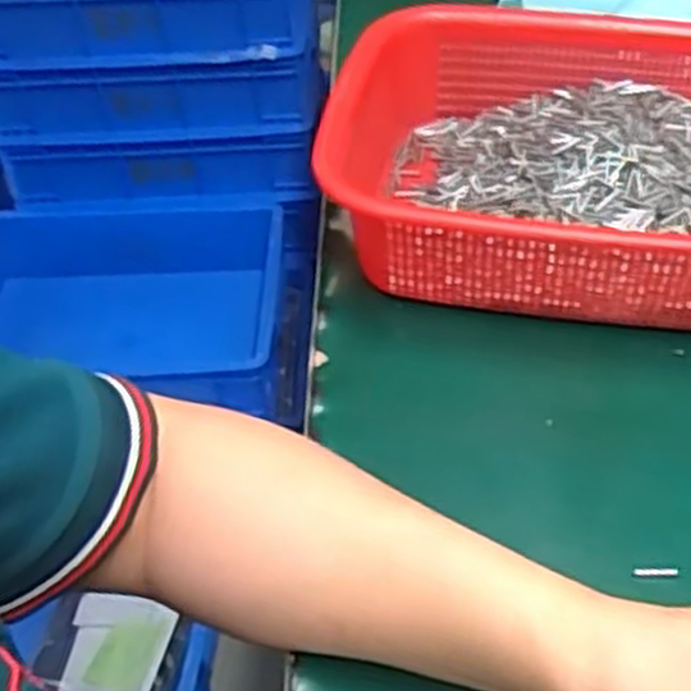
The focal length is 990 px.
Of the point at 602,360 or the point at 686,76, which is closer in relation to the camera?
the point at 602,360

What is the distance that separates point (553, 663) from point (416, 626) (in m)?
0.052

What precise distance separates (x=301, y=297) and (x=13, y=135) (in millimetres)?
411

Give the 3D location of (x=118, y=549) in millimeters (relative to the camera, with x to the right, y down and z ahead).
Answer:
(-84, 76, 378)

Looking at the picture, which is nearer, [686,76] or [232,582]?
[232,582]

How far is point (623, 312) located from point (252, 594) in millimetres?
234

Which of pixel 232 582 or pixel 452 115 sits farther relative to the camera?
pixel 452 115

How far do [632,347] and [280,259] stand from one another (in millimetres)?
904

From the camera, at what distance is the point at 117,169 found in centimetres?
129.5

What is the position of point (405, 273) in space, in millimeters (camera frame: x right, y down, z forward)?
(30, -36, 496)

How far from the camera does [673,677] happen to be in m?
0.264

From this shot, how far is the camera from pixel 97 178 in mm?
1303

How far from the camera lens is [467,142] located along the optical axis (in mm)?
587

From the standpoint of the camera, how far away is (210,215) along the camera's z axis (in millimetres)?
1322

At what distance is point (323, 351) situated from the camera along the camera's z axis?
49.3 cm

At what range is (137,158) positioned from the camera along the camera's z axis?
1287 mm

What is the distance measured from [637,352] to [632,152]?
0.368 ft

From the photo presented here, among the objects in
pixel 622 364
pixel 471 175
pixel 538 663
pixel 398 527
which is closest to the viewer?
pixel 538 663

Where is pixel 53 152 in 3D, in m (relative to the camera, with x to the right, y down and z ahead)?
(-0.363, -0.241, 1.283)

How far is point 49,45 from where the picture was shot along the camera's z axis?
3.861 ft

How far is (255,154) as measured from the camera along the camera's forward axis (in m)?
1.272

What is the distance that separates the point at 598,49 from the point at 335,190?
224mm

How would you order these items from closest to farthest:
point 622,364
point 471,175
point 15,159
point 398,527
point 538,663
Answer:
1. point 538,663
2. point 398,527
3. point 622,364
4. point 471,175
5. point 15,159
